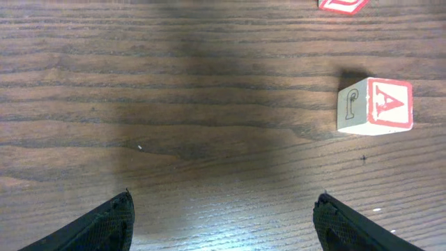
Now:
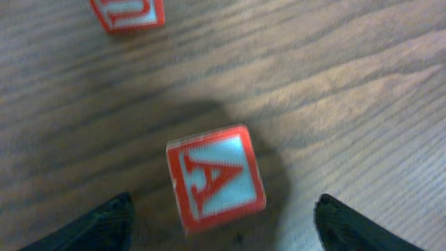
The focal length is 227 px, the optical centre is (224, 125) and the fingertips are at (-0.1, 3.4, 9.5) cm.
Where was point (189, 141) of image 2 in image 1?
[380, 78]
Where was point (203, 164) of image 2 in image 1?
[384, 93]
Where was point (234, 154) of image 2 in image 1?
[401, 95]
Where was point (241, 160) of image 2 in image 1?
[404, 99]
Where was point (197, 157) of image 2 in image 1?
[382, 88]
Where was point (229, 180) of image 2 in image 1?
[395, 107]
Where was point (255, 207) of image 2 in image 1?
[405, 126]
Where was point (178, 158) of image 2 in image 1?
[372, 85]
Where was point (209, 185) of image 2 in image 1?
[385, 105]
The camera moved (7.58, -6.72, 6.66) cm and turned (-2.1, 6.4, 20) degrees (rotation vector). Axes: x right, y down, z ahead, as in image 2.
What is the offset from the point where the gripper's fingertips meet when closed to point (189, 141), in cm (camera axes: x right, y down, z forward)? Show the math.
Match in image 1: (380, 78)
Lens distortion: small
With the camera's turn undone = (380, 78) rotated by (2.1, -6.4, -20) degrees = (322, 29)
Disparity in x = 322 − 189 = 133 px
Pixels from centre = 322 − 224 = 98 px
Depth = (focal length × move right − pixels from centre × move ahead) / disparity = (227 × 7.58 − 98 × 6.66) / 133 = (1720.66 − 652.68) / 133 = 1067.98 / 133 = 8.0 cm
Right of the camera = (x − centre x) × depth / focal length = (189 − 224) × 8.0 / 227 = -1.2 cm
Down from the camera = (y − centre y) × depth / focal length = (141 − 125) × 8.0 / 227 = 0.6 cm
Offset = (right, down, depth) − fingertips = (-1.2, 0.6, 8.0) − (-0.1, 3.4, 9.5) = (-1.1, -2.8, -1.5) cm
Between the fingers? no
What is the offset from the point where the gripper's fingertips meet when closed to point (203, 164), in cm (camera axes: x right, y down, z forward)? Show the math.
Match in image 1: (384, 93)
Lens distortion: small
With the camera's turn undone = (384, 93) rotated by (2.1, -6.4, -20) degrees = (330, 41)
Disparity in x = 330 − 203 = 127 px
Pixels from centre = 330 − 224 = 106 px
Depth = (focal length × move right − pixels from centre × move ahead) / disparity = (227 × 7.58 − 106 × 6.66) / 127 = (1720.66 − 705.96) / 127 = 1014.7 / 127 = 8.0 cm
Right of the camera = (x − centre x) × depth / focal length = (203 − 224) × 8.0 / 227 = -0.7 cm
Down from the camera = (y − centre y) × depth / focal length = (164 − 125) × 8.0 / 227 = 1.4 cm
Offset = (right, down, depth) − fingertips = (-0.7, 1.4, 8.0) − (-0.1, 3.4, 9.5) = (-0.6, -2.0, -1.5) cm
Between the fingers? no
